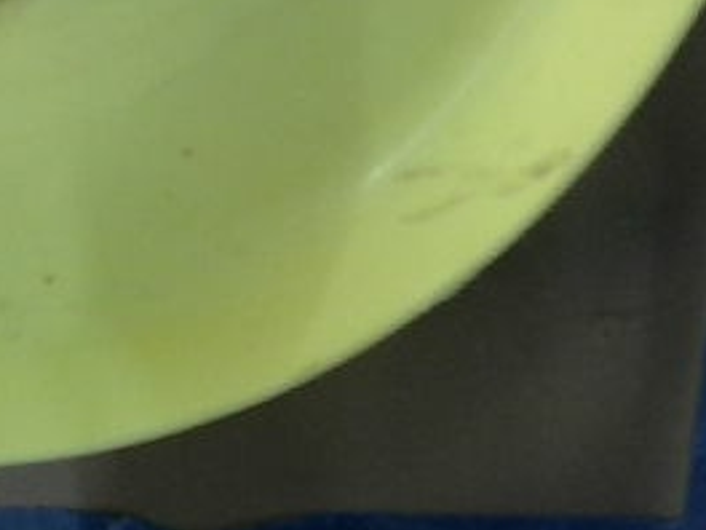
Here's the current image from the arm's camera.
Input: How far away does the point at <512, 135> sit from the point where this was shot? Roughly is fine.
Output: I'd estimate 14 centimetres.
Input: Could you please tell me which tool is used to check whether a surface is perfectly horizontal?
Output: A spirit level
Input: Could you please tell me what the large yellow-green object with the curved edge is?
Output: It appears to be a plate or a similar shallow dish.
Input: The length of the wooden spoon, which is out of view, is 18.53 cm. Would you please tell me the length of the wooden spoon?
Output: The wooden spoon is 18.53 cm long.
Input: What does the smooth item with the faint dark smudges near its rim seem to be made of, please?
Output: It seems to be made of plastic.
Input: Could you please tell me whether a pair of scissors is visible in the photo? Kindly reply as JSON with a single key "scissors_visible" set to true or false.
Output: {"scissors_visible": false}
Input: Give me the depth of the yellow plastic plate seen at <185, 212>. Roughly is fine.
Output: Roughly 15 centimetres.
Input: Say the depth of the point at <1, 405>. Roughly is fine.
Output: I'd say 14 centimetres.
